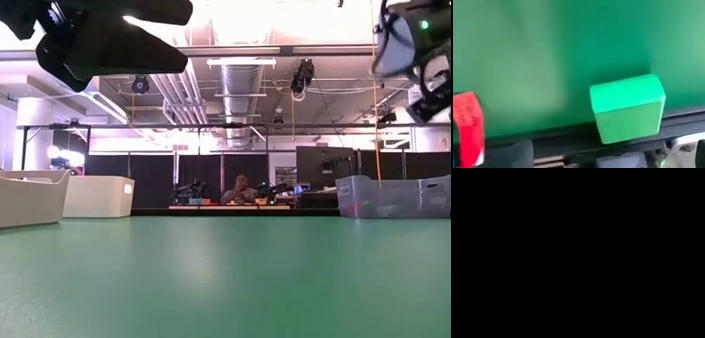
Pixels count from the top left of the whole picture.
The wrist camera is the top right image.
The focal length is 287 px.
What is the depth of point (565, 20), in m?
0.11
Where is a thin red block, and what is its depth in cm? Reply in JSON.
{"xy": [465, 124], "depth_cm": 14.4}
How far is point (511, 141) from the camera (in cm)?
17.7
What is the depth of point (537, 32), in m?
0.11
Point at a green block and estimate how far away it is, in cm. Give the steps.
Pixel: (627, 107)
Edge pixels: (594, 115), (664, 101)
Size in pixels = sqrt((664 - 594)^2 + (115 - 101)^2) = 71 px
True size: about 3.5 cm
Distance = focal length * true size / size in pixels = 287 * 3.5 / 71 = 14.1 cm
